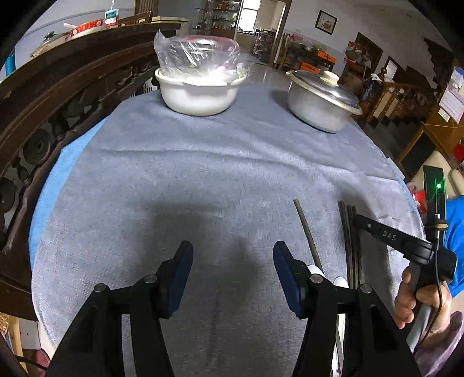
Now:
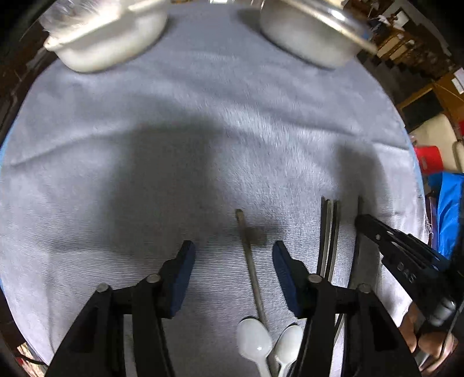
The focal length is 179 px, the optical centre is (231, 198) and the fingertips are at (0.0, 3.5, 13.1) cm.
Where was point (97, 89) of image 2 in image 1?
[196, 126]
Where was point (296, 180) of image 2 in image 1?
[322, 190]
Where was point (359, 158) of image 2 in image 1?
[359, 184]
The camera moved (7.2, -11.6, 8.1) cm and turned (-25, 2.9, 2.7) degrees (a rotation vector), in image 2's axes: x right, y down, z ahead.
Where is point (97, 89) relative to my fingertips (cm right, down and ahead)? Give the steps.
Match in image 1: (196, 126)
Lens distortion: too large to triangulate
Depth ~ 13.6 cm
Right of the camera ~ -15.9 cm
Down from the camera ~ -13.0 cm
From the fingertips = (right, down, depth) - fingertips = (-15.9, -13.0, 13.6) - (0.0, 3.5, 13.1) = (-15.9, -16.5, 0.5) cm
Is that point where the fingertips would close? no
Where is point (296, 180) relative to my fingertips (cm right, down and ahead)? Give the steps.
Match in image 1: (322, 190)
Lens distortion: small
With the camera's turn undone = (322, 190) rotated by (25, -2.9, -2.7) degrees = (319, 101)
Parallax in y = 101 - 180 = -79 px
Pixels from centre = 101 - 198 = -97 px
Depth = (focal length * move down - pixels from centre * move ahead) / parallax = (179 * (-11.6) - (-97) * 8.1) / (-79) = (-2076.4 - (-785.7)) / (-79) = -1290.7 / (-79) = 16.3 cm
Right of the camera ~ 6.2 cm
Down from the camera ~ -1.8 cm
From the fingertips = (right, down, depth) - fingertips = (6.2, -1.8, 16.3) - (0.0, 3.5, 13.1) = (6.2, -5.3, 3.2) cm
Is that point where the fingertips would close? no
